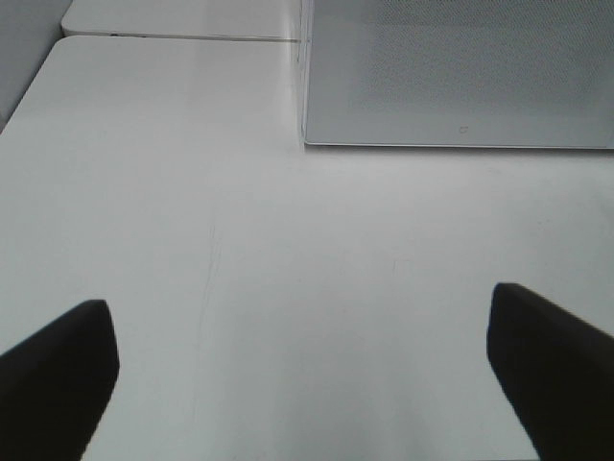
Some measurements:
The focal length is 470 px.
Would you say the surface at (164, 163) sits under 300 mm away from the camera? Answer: no
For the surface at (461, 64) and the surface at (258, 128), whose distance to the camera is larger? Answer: surface at (258, 128)
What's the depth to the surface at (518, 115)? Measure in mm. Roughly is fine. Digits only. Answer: 506
